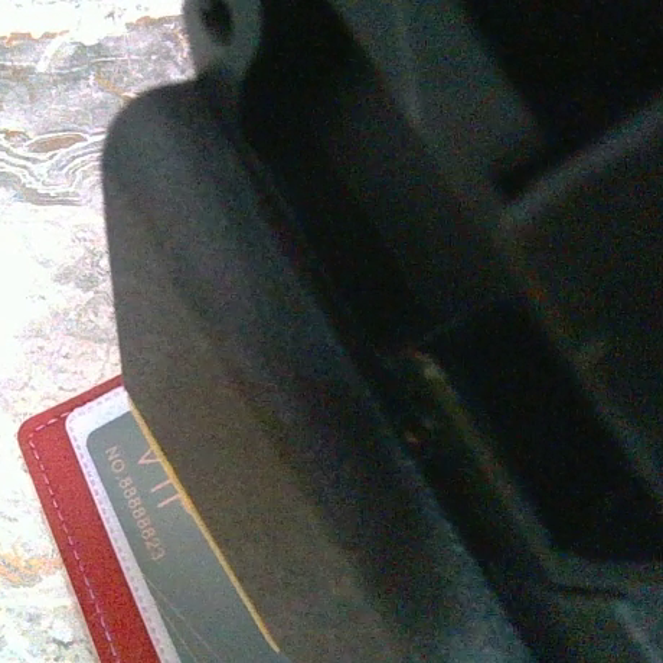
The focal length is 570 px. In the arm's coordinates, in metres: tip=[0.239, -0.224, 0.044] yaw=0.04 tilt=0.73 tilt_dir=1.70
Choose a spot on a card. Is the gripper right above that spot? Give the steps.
Card: pixel (173, 578)
Where the gripper would land: (274, 559)
Gap right in the picture ~ -0.021 m
Gap up in the picture ~ -0.005 m
Picture right, in the arm's axes = (cos(yaw), sin(yaw)) = (cos(0.04), sin(0.04)) = (0.999, 0.040)
Picture up, in the arm's axes = (-sin(yaw), cos(yaw)) = (-0.040, 0.999)
Move = gap right * picture right + gap up * picture up = -0.021 * (0.999, 0.040) + (-0.005) * (-0.040, 0.999) = (-0.021, -0.006) m
Target = tip + move = (0.239, -0.224) + (-0.021, -0.006) = (0.218, -0.230) m
Distance to move = sqrt((-0.021)**2 + (-0.006)**2) = 0.022 m
Lined up (within 0.02 m)? 0.022 >= 0.02, so no
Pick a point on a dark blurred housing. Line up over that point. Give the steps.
Dark blurred housing: pixel (404, 359)
Where the gripper would land: (274, 559)
Gap right in the picture ~ 0.013 m
Gap up in the picture ~ 0.018 m
Picture right, in the arm's axes = (cos(yaw), sin(yaw)) = (cos(0.04), sin(0.04)) = (0.999, 0.040)
Picture up, in the arm's axes = (-sin(yaw), cos(yaw)) = (-0.040, 0.999)
Move = gap right * picture right + gap up * picture up = 0.013 * (0.999, 0.040) + 0.018 * (-0.040, 0.999) = (0.012, 0.019) m
Target = tip + move = (0.239, -0.224) + (0.012, 0.019) = (0.251, -0.205) m
Distance to move = sqrt(0.012**2 + 0.019**2) = 0.022 m
Lined up before the move (within 0.02 m)? 0.022 >= 0.02, so no
